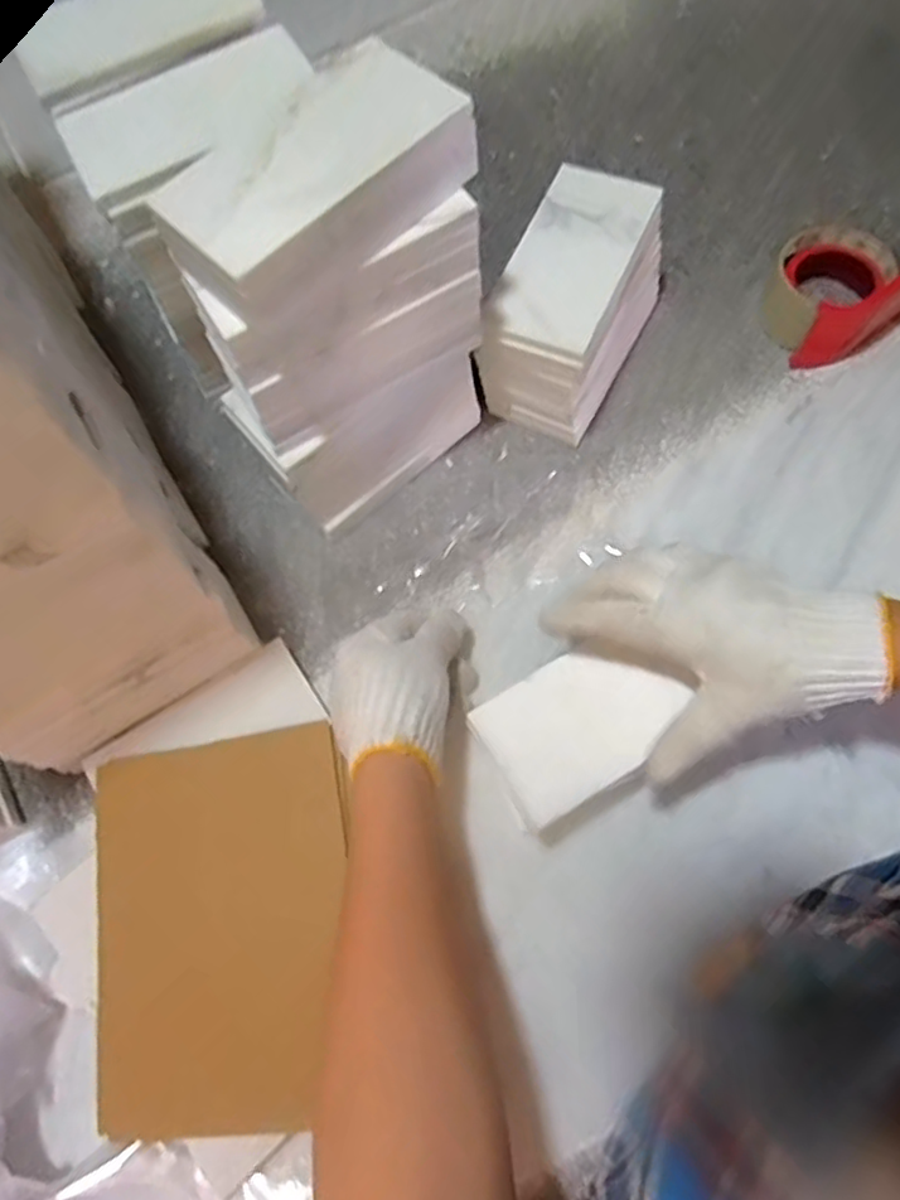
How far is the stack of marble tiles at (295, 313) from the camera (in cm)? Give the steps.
Endpoints: (284, 106), (467, 433)
Physical size ≈ 23.3 cm
Size in the image = √((467 - 284)² + (433 - 106)²) = 375 px
Focal length ≈ 750 px
Distance from the camera = focal length · physical size / size in the image = 750 · 23.3 / 375 = 46.6 cm
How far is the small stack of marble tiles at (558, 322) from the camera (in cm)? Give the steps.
Endpoints: (639, 182), (507, 421)
Physical size ≈ 19.7 cm
Size in the image = √((639 - 507)² + (421 - 182)²) = 273 px
Distance from the camera = focal length · physical size / size in the image = 750 · 19.7 / 273 = 54.1 cm
